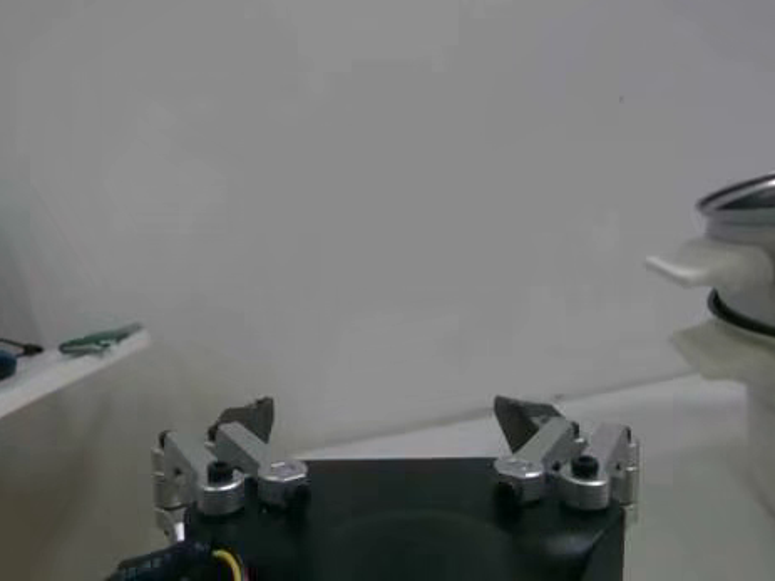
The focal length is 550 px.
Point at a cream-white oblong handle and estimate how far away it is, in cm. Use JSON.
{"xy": [710, 263], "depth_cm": 31.5}
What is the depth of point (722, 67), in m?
0.579
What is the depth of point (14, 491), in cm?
83.6
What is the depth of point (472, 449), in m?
0.583
